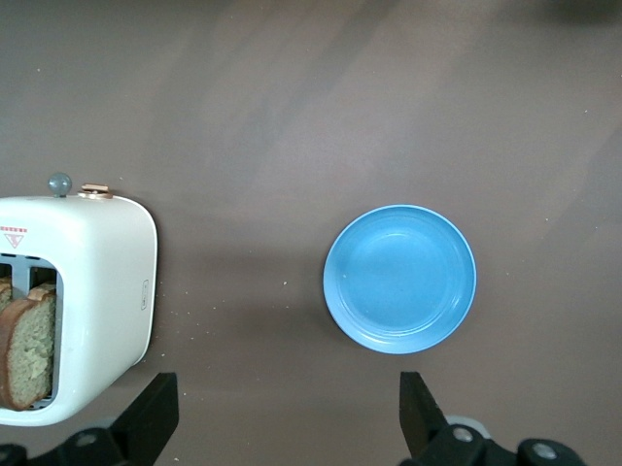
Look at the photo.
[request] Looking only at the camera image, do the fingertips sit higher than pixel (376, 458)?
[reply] Yes.
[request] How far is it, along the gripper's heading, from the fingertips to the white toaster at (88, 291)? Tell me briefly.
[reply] Around 191 millimetres forward.
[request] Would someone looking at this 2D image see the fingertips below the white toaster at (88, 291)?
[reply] Yes.
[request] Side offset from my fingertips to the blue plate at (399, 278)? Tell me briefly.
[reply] Approximately 125 millimetres to the right.
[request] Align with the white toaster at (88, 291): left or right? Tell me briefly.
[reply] Left.
